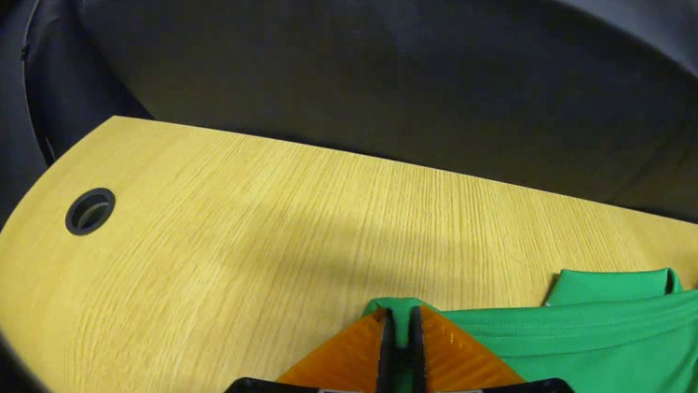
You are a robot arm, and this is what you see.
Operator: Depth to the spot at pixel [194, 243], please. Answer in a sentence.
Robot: It's 20.1 centimetres away.
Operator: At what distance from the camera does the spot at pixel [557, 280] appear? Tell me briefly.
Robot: Somewhere near 17.4 centimetres.
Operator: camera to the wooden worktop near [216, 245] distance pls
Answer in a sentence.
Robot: I'd estimate 20.1 centimetres.
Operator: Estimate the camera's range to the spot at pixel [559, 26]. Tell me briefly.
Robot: Depth: 13.3 centimetres.
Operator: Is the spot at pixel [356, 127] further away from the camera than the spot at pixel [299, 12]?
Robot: Yes.
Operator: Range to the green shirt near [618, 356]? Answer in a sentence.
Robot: I'd estimate 11.1 centimetres.
